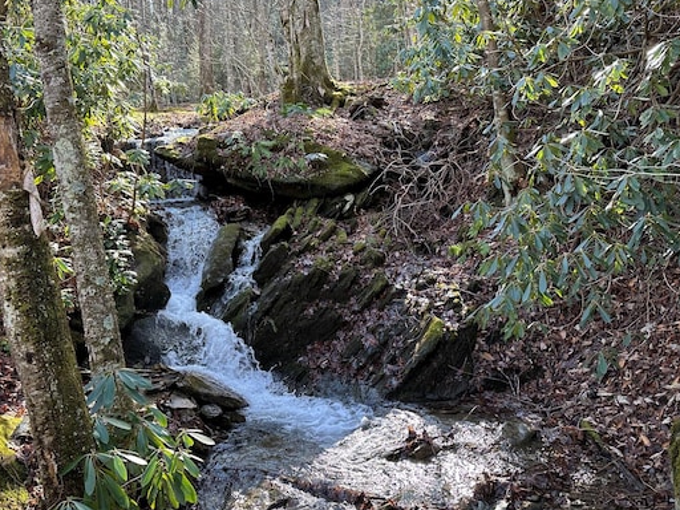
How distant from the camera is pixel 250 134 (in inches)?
436

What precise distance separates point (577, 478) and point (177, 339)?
6192 mm

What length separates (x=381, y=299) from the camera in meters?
8.30

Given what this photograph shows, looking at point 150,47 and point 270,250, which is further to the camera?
point 270,250

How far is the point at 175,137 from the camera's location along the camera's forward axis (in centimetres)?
1344

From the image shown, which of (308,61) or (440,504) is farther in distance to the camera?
(308,61)

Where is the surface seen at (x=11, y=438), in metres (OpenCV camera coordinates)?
(-2.80, 1.57, 4.62)

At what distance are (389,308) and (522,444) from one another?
9.56 feet

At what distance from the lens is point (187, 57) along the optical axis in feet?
93.7

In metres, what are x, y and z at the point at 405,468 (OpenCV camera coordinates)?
(0.67, 2.19, 5.61)

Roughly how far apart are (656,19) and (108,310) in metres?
6.16

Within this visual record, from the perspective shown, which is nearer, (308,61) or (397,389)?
(397,389)

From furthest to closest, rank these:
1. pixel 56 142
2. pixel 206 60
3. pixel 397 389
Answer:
pixel 206 60, pixel 397 389, pixel 56 142

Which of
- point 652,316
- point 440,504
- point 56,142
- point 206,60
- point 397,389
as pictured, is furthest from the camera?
point 206,60

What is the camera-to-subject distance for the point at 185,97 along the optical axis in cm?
2967

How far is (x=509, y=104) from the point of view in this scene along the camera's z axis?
7960 mm

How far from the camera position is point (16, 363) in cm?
296

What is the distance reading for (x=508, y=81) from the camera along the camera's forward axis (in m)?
7.20

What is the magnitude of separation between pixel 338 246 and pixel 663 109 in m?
5.47

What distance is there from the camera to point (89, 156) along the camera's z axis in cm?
720

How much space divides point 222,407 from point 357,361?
79.6 inches

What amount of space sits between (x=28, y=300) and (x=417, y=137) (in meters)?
9.20

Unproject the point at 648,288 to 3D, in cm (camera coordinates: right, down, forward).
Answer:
(345, 38, 626)
